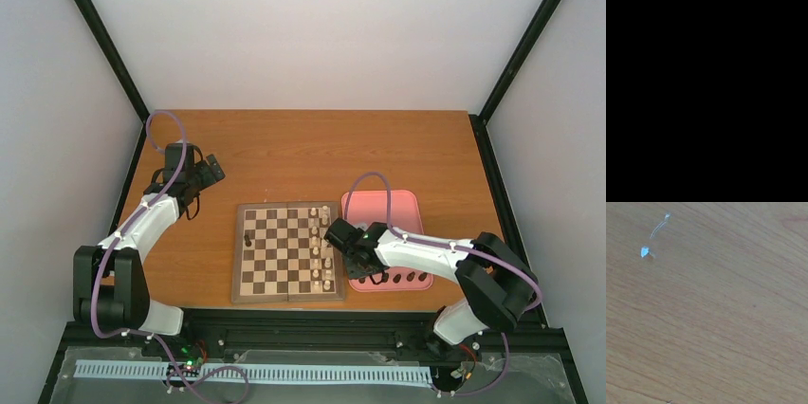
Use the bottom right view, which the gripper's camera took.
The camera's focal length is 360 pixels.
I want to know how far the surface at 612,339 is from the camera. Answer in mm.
227

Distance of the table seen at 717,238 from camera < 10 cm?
no

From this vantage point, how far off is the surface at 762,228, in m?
0.283

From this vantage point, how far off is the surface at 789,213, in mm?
295

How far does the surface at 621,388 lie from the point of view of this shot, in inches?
8.7

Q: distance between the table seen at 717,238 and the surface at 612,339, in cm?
10.6

